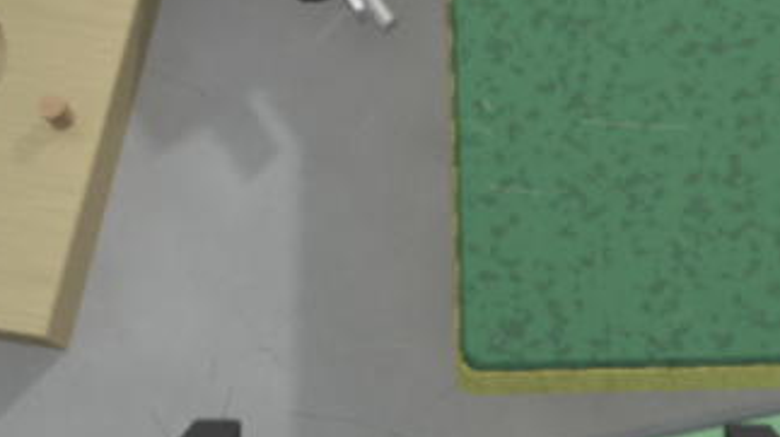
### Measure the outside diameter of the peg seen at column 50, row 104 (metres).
0.005

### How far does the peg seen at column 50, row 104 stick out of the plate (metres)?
0.007

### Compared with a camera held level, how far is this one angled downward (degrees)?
73

